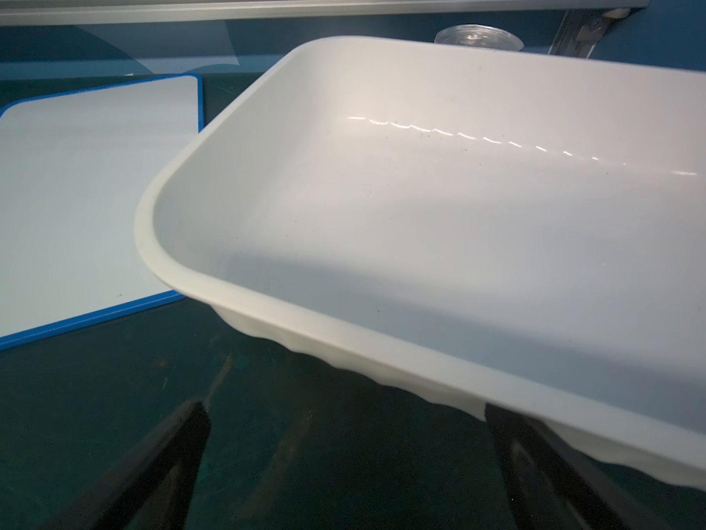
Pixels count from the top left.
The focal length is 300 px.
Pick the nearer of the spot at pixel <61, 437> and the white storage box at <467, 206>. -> The spot at pixel <61, 437>
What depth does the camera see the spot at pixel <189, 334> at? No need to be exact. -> 17 cm
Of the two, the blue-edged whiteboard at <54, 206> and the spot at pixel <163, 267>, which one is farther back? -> The blue-edged whiteboard at <54, 206>
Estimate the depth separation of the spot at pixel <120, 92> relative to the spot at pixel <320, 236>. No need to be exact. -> 13 cm
